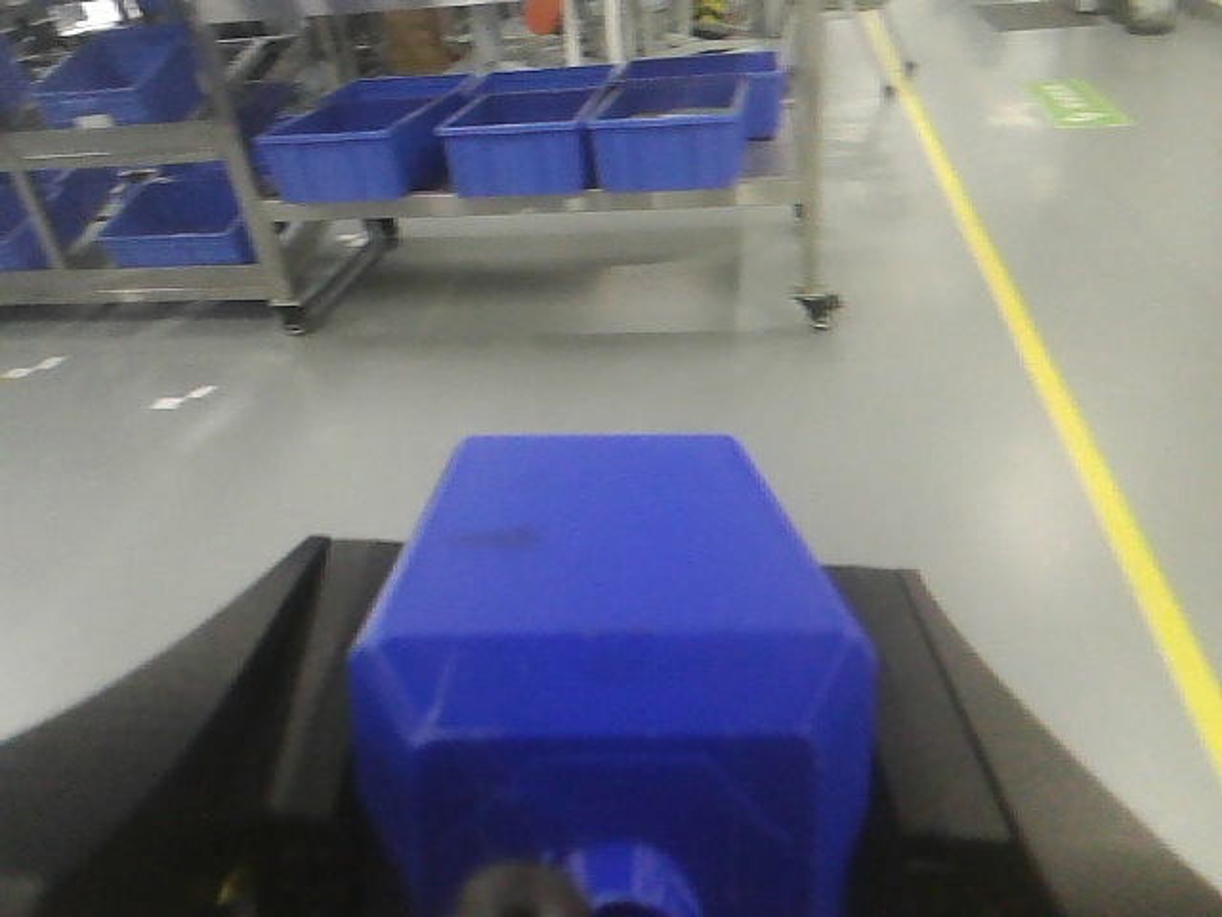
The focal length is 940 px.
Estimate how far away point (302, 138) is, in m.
2.299
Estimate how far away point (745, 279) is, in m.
2.669
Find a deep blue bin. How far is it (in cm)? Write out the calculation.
Position in the image: (613, 669)
Edge pixels: (352, 676), (873, 676)
Size in the image = 873 − 352 = 521 px
Physical size ≈ 4.2 cm
Depth = focal length × physical size / size in the image = 940 × 4.2 / 521 = 7.6 cm
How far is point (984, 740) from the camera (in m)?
0.081
